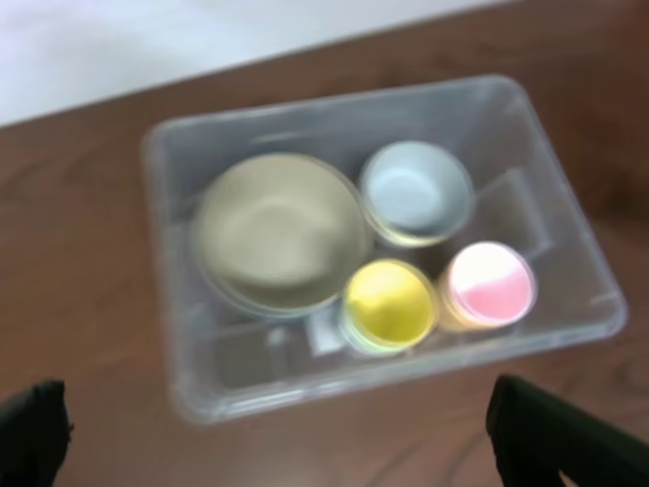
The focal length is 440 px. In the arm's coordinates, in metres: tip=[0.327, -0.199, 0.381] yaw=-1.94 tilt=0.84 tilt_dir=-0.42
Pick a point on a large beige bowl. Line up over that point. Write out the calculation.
Large beige bowl: pixel (280, 233)
Where the gripper would land: (249, 413)
Offset right in the picture ≈ 0.032 m
Offset up in the picture ≈ 0.192 m
Picture right, in the arm's axes = (cos(yaw), sin(yaw)) = (cos(-1.94), sin(-1.94)) = (-0.361, -0.933)
Picture up, in the arm's axes = (-sin(yaw), cos(yaw)) = (0.933, -0.361)
Move = offset right * picture right + offset up * picture up = 0.032 * (-0.361, -0.933) + 0.192 * (0.933, -0.361) = (0.168, -0.099) m
Goal = tip + move = (0.327, -0.199) + (0.168, -0.099) = (0.495, -0.298) m
Distance to move = sqrt(0.168^2 + (-0.099)^2) = 0.195 m
Lined up already (within 0.02 m)? 0.195 >= 0.02, so no
